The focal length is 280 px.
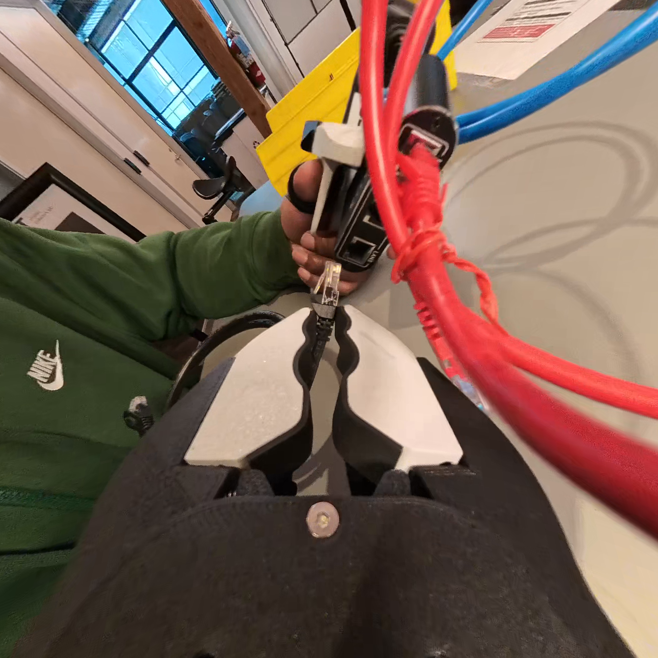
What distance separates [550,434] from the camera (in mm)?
51

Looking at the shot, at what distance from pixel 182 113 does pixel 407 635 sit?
5832 millimetres

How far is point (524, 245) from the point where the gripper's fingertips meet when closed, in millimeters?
158

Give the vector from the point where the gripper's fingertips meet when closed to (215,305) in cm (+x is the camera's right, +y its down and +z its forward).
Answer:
(-16.5, -2.5, 25.7)

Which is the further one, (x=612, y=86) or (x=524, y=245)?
(x=612, y=86)

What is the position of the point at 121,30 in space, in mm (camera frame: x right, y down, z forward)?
(-2744, -3950, 3651)

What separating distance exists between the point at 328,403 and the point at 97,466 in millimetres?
211

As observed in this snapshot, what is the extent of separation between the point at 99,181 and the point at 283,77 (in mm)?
3277

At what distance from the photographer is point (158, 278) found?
0.38 metres

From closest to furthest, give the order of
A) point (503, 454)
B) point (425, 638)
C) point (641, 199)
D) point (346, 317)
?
point (425, 638)
point (503, 454)
point (346, 317)
point (641, 199)

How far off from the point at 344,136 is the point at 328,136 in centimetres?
1.1

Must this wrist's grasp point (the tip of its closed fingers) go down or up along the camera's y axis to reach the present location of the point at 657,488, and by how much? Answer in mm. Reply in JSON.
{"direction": "down", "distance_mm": 31}

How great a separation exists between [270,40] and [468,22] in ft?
17.36

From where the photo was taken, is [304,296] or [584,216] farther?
[304,296]

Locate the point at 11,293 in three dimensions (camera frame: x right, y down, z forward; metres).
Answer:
(-0.317, -0.035, 0.276)

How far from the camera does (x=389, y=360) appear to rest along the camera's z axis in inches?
3.68

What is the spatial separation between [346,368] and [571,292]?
0.15 m

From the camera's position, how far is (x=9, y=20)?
7.472 feet

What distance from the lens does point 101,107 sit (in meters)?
2.70

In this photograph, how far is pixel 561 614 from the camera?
0.04 m

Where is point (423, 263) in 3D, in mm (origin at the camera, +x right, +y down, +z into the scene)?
(27, -19, 79)

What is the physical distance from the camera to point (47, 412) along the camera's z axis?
0.771 feet

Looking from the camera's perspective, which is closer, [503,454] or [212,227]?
[503,454]

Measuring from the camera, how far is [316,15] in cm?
374.7

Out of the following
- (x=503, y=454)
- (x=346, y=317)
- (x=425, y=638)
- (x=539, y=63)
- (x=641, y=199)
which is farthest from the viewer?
(x=539, y=63)

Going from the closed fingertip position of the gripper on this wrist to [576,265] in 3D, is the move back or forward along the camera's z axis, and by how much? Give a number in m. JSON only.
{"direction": "forward", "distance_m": 0.026}

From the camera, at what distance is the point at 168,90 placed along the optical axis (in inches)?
161.83
